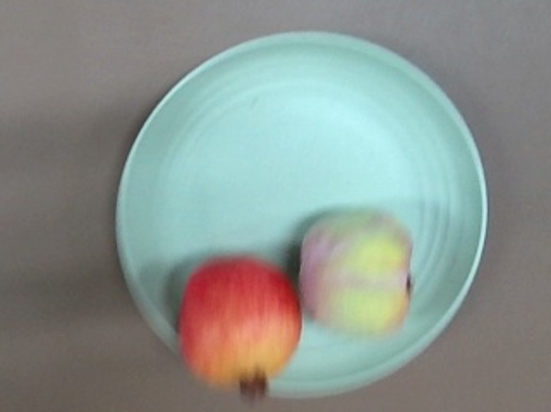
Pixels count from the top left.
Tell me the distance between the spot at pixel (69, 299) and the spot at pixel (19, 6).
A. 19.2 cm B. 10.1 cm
A
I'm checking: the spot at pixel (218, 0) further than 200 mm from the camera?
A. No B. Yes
B
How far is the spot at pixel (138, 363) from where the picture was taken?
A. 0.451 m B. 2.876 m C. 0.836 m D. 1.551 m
A
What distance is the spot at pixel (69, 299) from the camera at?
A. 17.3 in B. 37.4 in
A
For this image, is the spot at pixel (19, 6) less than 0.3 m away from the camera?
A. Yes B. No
B
